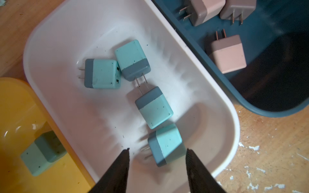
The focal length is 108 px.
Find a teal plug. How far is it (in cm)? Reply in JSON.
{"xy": [167, 143], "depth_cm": 15.1}
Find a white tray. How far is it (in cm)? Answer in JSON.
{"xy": [67, 25], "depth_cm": 14.1}
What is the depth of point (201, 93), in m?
0.149
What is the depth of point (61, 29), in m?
0.140
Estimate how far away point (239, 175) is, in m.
0.171
